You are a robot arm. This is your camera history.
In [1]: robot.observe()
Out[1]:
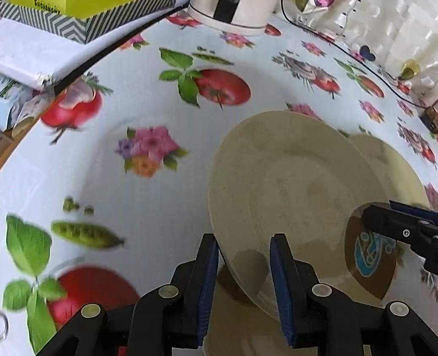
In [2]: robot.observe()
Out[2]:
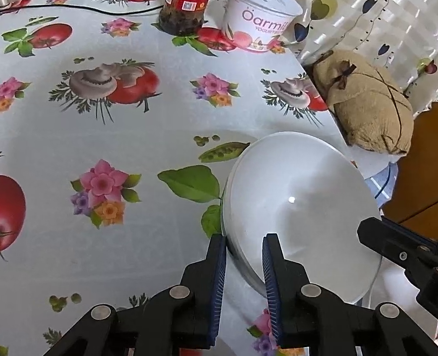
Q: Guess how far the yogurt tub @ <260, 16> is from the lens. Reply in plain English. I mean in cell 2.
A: Around 293 mm.
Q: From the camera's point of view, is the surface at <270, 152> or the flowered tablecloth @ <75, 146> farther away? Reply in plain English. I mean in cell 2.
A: The flowered tablecloth @ <75, 146>.
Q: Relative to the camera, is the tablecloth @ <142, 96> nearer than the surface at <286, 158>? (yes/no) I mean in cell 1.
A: No
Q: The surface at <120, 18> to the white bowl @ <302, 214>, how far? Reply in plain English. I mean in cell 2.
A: My estimate is 366 mm.
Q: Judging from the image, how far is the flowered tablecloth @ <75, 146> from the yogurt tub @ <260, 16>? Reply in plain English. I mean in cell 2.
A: I'd say 274 mm.
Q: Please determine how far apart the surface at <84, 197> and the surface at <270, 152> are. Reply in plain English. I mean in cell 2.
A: About 144 mm, straight-line.
